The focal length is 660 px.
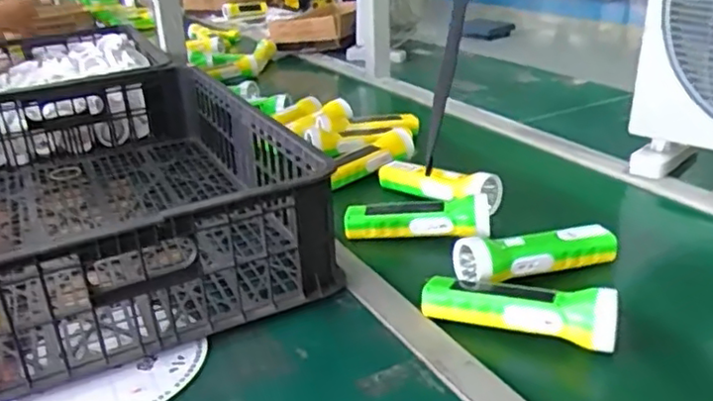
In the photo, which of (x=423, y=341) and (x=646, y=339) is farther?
(x=646, y=339)

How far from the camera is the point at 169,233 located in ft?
1.836

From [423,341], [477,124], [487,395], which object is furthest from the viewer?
[477,124]

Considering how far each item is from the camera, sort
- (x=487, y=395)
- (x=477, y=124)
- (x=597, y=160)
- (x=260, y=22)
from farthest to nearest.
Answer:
(x=260, y=22)
(x=477, y=124)
(x=597, y=160)
(x=487, y=395)

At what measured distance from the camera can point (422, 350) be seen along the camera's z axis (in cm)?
60.1

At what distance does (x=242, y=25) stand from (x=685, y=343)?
1.596 metres

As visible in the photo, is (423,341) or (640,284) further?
(640,284)

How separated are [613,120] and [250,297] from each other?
2.664 feet

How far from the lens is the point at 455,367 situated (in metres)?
0.576

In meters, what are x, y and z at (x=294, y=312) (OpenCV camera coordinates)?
(-0.061, 0.110, 0.645)

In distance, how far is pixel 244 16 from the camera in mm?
2177

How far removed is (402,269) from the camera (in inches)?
31.48

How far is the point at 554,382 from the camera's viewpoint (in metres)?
0.628

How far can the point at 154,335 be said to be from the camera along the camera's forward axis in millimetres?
610

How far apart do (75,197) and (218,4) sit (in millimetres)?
1446

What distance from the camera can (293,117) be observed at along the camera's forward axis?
114.0 cm

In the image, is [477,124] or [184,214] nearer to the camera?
[184,214]

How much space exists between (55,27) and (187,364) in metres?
1.510

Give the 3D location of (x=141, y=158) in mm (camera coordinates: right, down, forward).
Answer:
(-346, -67, 1034)

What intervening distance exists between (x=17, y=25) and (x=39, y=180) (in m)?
0.826

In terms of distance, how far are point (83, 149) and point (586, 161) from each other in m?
0.787

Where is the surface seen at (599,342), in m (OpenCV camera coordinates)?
(0.208, 0.122, 0.582)

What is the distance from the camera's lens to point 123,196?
912 millimetres
